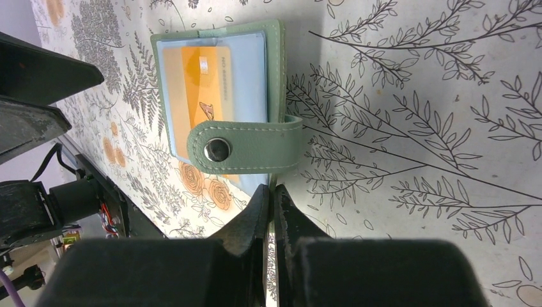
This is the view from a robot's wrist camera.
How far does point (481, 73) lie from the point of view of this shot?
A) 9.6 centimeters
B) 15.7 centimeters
A
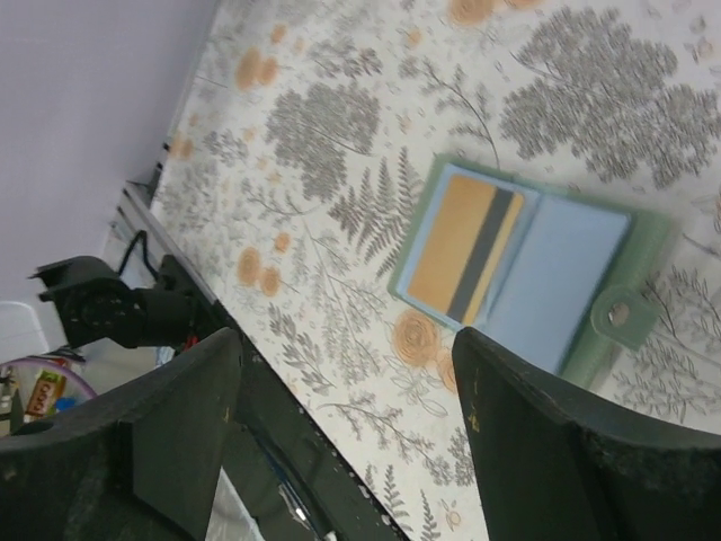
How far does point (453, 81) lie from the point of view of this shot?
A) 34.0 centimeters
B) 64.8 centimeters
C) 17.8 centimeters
A
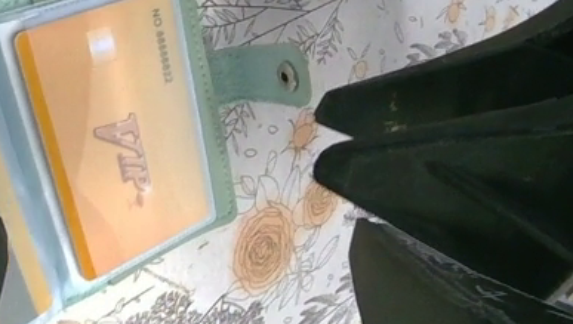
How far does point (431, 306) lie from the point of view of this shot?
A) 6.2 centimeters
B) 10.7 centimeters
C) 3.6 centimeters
B
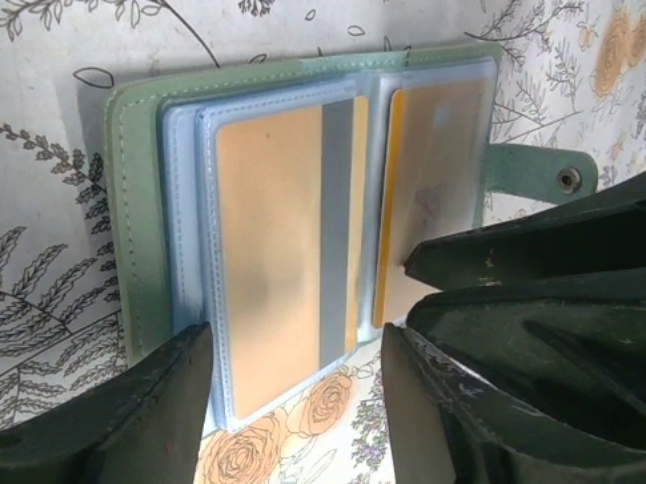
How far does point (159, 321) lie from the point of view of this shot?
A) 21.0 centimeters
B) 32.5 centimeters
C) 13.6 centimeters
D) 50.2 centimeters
C
